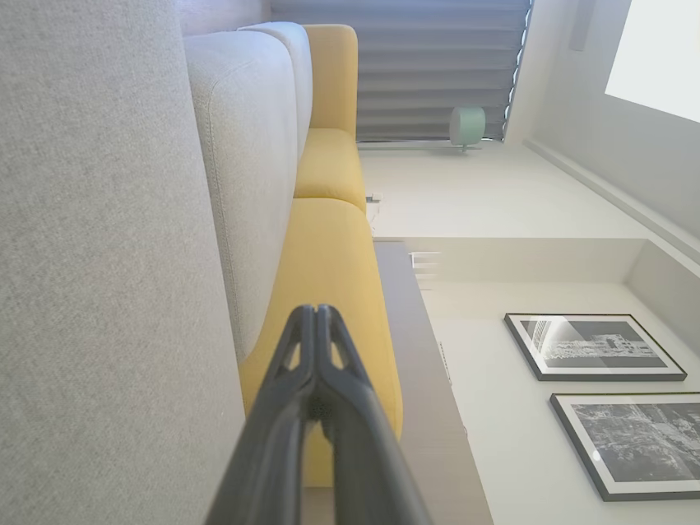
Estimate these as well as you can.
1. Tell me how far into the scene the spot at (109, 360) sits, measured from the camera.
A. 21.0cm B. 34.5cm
A
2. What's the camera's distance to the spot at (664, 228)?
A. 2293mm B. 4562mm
A
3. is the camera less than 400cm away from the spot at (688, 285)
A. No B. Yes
B
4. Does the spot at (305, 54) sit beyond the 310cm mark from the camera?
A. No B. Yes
A
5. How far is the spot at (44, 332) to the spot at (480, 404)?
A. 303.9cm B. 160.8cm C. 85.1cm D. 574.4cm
B
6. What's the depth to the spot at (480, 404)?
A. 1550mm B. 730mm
A
